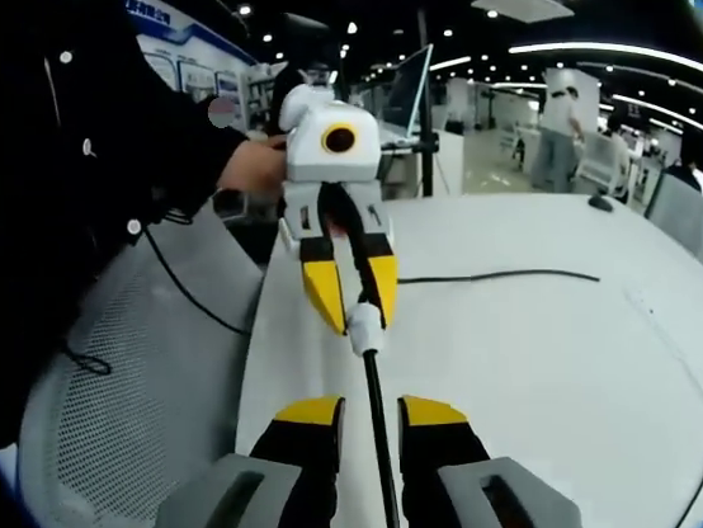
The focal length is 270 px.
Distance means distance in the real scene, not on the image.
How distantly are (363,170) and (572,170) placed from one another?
3549mm

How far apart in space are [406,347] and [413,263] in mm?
164

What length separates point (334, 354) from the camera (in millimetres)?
273

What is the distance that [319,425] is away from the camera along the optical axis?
3.10 inches

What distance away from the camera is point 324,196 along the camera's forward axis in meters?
0.222

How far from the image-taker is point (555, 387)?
0.628ft

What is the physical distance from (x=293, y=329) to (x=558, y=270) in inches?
16.26

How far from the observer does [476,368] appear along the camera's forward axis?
9.23 inches

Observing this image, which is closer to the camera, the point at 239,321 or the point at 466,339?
the point at 466,339

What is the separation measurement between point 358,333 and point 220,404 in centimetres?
18.8

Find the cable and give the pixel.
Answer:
(381,448)

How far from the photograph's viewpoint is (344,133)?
186mm

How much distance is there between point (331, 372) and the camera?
25.4 cm

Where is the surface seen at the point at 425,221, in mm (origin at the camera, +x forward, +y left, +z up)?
(528, -150, 87)

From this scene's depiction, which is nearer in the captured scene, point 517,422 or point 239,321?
point 517,422

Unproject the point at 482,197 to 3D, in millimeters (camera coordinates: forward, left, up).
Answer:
(629, -342, 175)

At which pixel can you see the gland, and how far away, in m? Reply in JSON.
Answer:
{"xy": [362, 325], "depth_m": 0.159}

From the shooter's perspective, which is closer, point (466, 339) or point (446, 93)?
point (466, 339)

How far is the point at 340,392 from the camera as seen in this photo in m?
0.233
